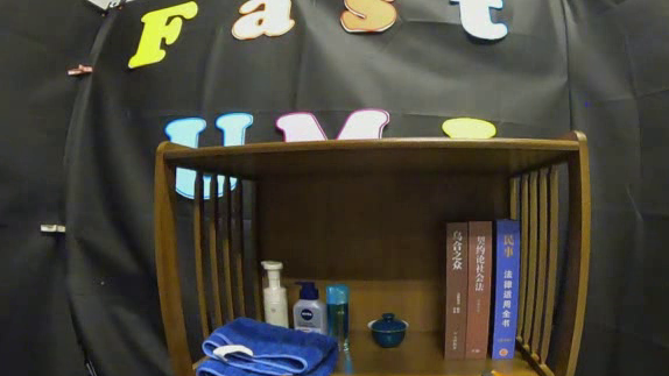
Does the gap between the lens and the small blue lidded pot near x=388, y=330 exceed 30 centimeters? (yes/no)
Yes

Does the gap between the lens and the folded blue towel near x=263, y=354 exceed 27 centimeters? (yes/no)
Yes

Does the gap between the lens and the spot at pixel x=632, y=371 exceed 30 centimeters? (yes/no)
Yes

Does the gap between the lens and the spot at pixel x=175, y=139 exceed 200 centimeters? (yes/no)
No

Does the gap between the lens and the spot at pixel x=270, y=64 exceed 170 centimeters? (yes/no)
No

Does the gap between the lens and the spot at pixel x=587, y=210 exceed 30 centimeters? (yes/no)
Yes

